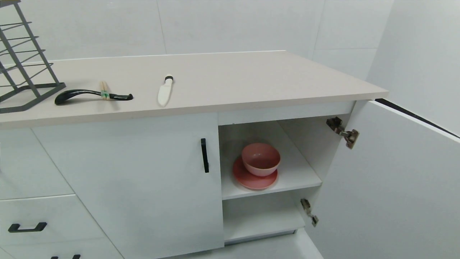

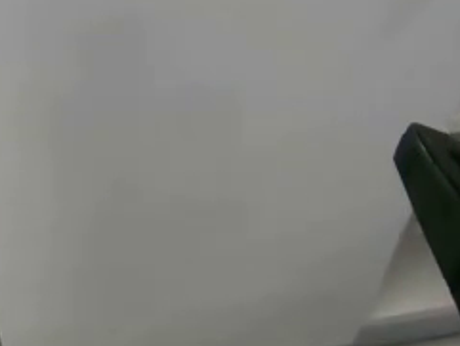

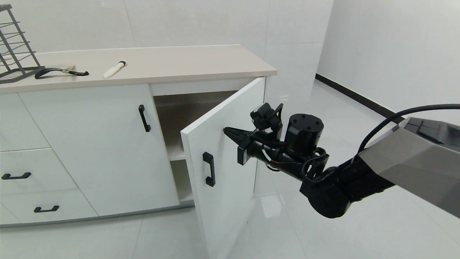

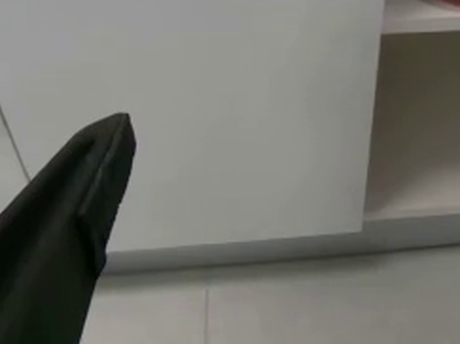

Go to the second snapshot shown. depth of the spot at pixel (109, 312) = 562 mm.
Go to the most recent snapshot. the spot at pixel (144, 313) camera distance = 864 mm.
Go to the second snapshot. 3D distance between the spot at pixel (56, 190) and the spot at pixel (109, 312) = 162 mm.
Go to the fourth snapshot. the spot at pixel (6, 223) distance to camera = 98 mm.
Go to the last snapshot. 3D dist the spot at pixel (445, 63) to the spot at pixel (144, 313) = 614 mm.
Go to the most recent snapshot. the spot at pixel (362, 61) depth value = 625 mm.
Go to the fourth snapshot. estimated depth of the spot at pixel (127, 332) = 849 mm.
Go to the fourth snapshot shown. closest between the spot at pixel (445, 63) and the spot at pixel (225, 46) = The spot at pixel (225, 46).
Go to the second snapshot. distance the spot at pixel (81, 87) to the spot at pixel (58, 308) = 231 mm.
